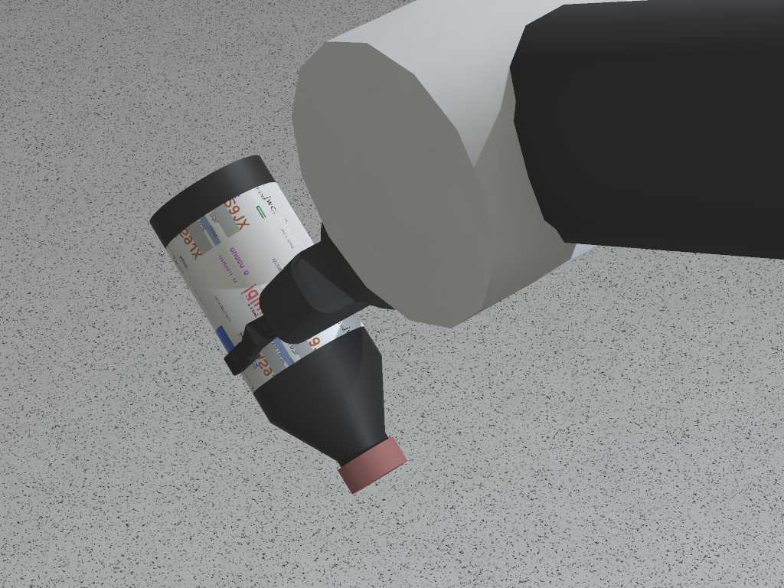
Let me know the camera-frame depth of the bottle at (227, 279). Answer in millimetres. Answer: 1007 mm
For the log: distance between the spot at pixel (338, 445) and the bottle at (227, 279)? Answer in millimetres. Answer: 91 mm
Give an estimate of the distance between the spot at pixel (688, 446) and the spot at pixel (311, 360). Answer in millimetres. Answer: 1292 mm
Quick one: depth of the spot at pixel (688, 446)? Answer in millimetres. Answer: 2242 mm
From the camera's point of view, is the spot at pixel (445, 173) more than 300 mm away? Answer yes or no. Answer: yes
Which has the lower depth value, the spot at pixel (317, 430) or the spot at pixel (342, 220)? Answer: the spot at pixel (342, 220)
